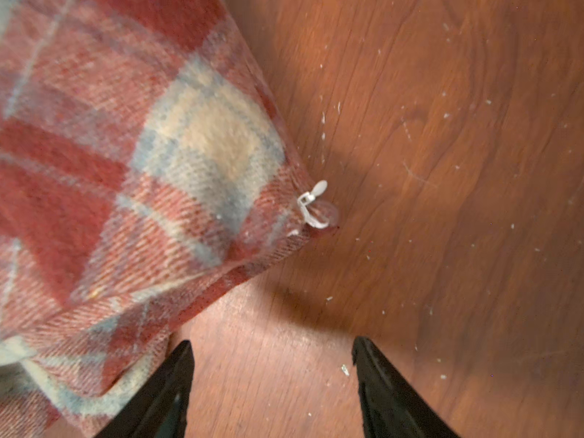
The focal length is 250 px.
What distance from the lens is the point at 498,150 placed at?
11.4cm

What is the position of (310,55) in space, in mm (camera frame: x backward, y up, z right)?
(-121, 75, 9)

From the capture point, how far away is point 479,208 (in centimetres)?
11.7

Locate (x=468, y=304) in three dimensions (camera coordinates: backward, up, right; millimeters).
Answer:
(-120, -37, 83)

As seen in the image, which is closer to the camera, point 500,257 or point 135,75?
point 135,75

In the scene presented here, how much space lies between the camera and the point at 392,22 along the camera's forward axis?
0.116 m

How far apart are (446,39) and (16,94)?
0.167 m

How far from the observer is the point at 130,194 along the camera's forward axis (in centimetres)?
7.5

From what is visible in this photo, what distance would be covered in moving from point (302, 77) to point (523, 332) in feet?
0.501

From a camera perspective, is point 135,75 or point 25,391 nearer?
point 135,75

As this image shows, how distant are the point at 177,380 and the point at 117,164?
0.219 feet

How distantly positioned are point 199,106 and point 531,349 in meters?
0.174

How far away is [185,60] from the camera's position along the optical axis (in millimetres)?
87

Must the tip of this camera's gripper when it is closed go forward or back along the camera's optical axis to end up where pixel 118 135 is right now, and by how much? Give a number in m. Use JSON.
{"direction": "back", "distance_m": 0.021}

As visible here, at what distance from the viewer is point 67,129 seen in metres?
0.073

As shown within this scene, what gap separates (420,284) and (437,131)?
68mm

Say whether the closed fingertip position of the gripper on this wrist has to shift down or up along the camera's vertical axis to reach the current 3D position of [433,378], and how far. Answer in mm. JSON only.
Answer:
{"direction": "down", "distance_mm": 23}

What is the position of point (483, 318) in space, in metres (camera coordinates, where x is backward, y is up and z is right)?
(-0.119, -0.044, 0.090)

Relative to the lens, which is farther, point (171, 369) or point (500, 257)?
point (500, 257)

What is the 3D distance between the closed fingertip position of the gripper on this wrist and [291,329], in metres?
0.035

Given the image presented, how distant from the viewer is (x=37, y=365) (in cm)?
10.4

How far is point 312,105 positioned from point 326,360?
0.121m

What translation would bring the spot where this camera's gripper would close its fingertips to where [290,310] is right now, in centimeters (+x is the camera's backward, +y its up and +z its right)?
(-3.5, 0.5, 0.2)

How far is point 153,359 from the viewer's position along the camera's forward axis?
0.409 feet

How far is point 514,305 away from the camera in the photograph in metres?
0.117
